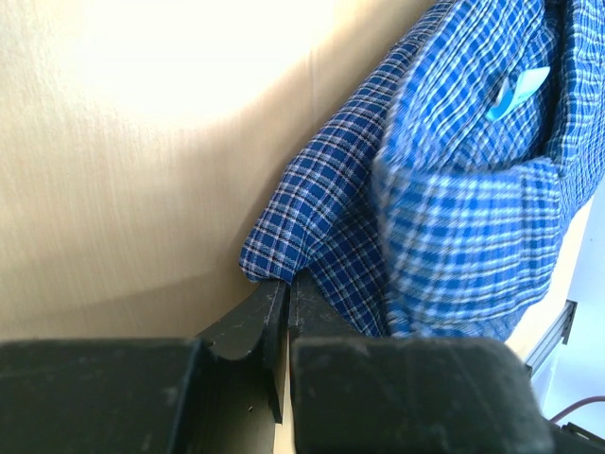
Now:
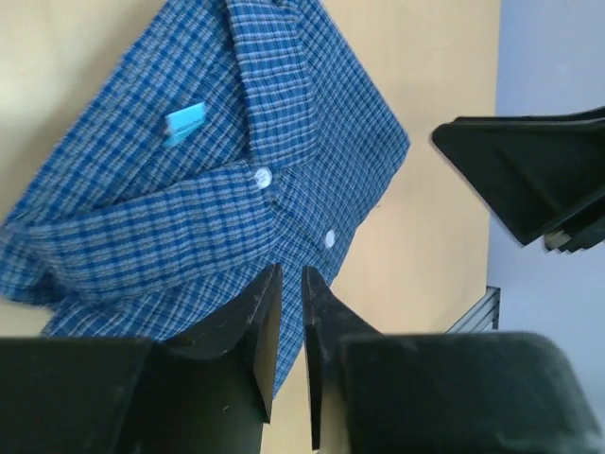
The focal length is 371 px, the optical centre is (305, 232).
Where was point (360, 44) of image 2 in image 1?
hidden
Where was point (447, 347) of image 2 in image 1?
on the gripper
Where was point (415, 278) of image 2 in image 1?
hidden
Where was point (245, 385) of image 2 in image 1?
on the gripper
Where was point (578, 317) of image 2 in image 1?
out of view
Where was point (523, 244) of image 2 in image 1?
out of view
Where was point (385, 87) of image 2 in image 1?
hidden
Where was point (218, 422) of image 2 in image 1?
on the gripper
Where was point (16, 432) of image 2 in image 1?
on the gripper
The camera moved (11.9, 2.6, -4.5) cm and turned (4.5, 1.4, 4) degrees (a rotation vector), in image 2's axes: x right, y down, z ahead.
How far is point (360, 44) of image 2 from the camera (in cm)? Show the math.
Match in image 1: hidden, so can't triangulate
Estimated depth ≈ 34.4 cm
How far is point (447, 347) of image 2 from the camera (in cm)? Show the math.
Match in image 1: it moves with the camera, so can't triangulate
Estimated depth ≈ 3.3 cm
